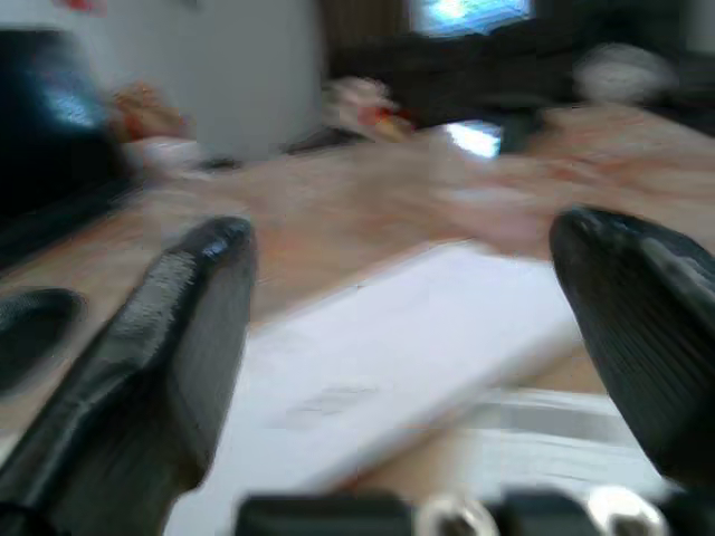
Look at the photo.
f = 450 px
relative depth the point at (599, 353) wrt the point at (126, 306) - 0.8 in
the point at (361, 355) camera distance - 8.7 in
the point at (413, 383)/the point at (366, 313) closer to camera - the point at (413, 383)
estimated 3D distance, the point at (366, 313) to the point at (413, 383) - 2.4 in
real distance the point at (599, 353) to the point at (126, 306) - 3.2 in
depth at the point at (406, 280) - 11.1 in
